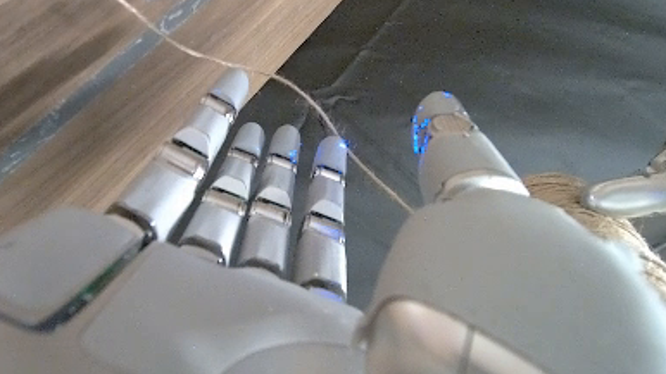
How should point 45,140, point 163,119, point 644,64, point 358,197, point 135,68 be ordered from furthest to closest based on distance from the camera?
point 644,64 > point 358,197 > point 163,119 > point 135,68 > point 45,140

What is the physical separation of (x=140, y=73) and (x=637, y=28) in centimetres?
93.8

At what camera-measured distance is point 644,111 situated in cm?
74.8

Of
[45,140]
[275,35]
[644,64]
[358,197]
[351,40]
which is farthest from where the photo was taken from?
[644,64]

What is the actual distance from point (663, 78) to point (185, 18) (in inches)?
35.30

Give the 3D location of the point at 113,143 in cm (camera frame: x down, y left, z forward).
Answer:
(-2.7, 15.1, 24.6)

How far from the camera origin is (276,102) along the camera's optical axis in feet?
1.691

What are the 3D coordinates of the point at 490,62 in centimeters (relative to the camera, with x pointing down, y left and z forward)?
(-19.1, -25.6, 67.1)

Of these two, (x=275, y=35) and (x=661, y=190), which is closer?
(x=661, y=190)

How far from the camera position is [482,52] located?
67.3 centimetres

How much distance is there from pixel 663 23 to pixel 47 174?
1.064m

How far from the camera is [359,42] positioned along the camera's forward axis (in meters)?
0.602

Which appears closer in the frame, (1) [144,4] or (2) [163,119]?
(1) [144,4]

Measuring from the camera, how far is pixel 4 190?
176 mm

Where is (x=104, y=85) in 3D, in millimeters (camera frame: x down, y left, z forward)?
(-51, 125, 194)

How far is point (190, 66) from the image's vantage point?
27.7 cm

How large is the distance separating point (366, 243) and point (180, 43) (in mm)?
336

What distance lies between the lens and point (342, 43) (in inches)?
23.21

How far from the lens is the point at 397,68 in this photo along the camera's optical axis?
1.980ft

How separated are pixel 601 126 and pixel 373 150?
16.83 inches

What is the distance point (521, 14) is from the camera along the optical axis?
73.5 cm

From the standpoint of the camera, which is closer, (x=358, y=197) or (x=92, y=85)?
(x=92, y=85)

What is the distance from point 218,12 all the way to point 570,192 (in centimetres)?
23.4
